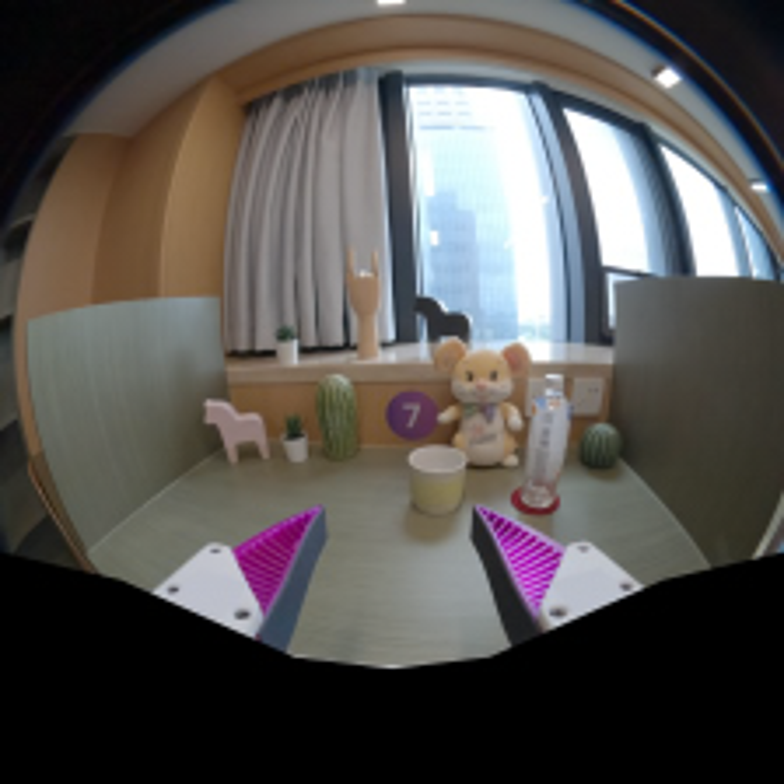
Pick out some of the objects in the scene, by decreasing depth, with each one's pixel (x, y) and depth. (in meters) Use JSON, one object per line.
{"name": "gray curtain", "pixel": [309, 176], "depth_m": 0.851}
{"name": "wooden hand model", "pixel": [362, 288], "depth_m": 0.732}
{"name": "small potted plant", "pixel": [285, 337], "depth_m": 0.709}
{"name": "black horse figurine", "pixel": [439, 323], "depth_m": 0.703}
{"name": "small potted plant", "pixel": [295, 442], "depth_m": 0.638}
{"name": "pink horse figurine", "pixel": [236, 428], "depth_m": 0.632}
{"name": "tall green cactus", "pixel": [334, 397], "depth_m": 0.621}
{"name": "mouse plush toy", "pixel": [481, 379], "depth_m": 0.550}
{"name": "yellow cup", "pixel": [435, 470], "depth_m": 0.514}
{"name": "round green cactus", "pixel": [600, 446], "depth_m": 0.507}
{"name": "clear plastic bottle", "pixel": [551, 414], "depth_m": 0.397}

